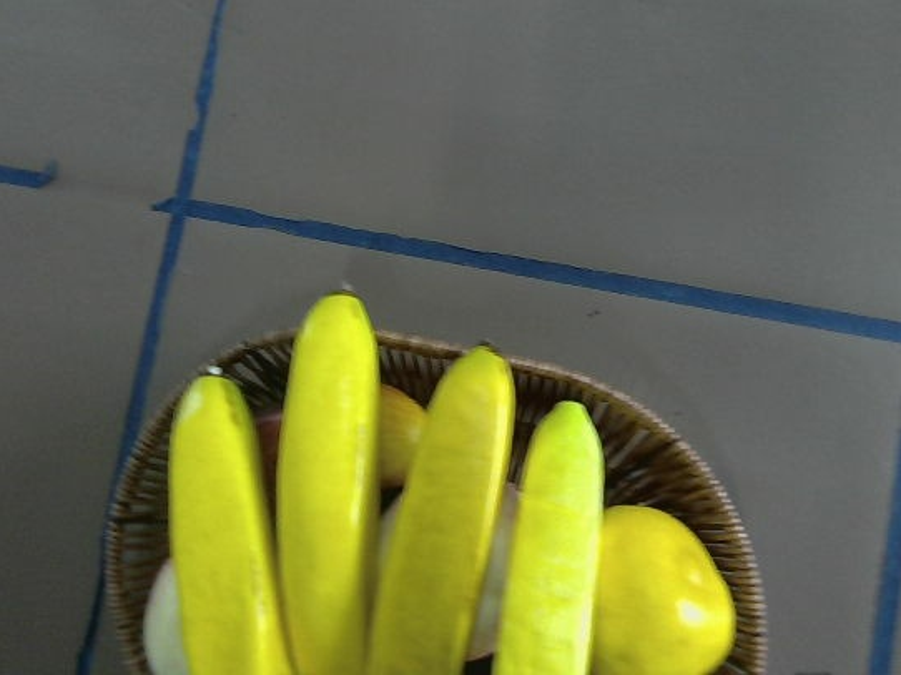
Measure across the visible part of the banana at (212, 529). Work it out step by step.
Physical span ≈ 4.1 cm
Edges: (170, 536), (269, 521)
Span in the image = √((269 - 170)² + (536 - 521)²) = 100 px
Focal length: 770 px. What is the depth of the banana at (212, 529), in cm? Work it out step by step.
Depth = focal length · physical span / span in the image = 770 · 4.1 / 100 = 31.6 cm
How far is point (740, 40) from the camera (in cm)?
40.3
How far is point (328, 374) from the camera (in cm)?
32.9
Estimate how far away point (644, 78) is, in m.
0.41
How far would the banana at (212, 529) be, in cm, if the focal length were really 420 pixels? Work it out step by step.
Depth = focal length · physical span / span in the image = 420 · 4.1 / 100 = 17.2 cm
